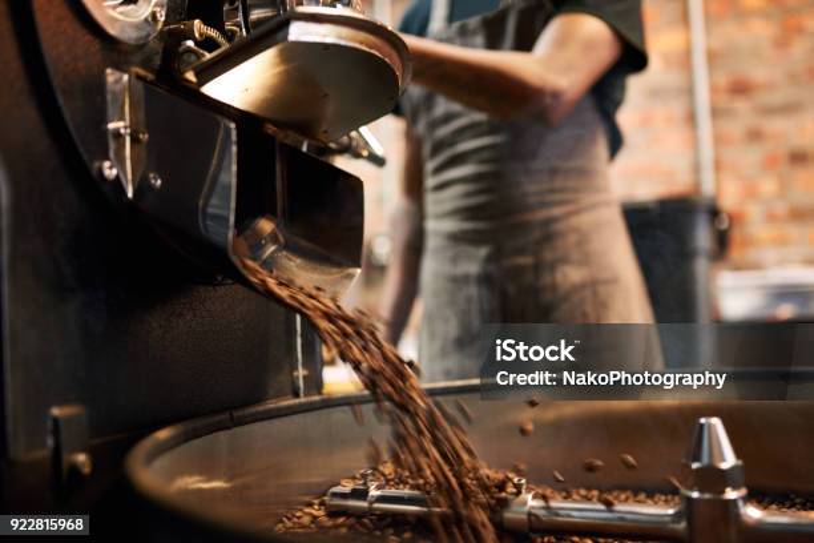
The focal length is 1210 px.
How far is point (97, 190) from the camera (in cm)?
116.0
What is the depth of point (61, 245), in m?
1.13
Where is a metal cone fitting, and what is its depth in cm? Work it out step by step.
Position in the image: (713, 459)
Opposite edges: (705, 417), (720, 493)
Size in pixels = √((720 − 705)² + (493 − 417)²) = 77 px
Physical size ≈ 7.5 cm
Depth = focal length × physical size ÷ size in pixels = 1210 × 7.5 ÷ 77 = 117.9 cm
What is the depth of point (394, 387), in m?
1.25
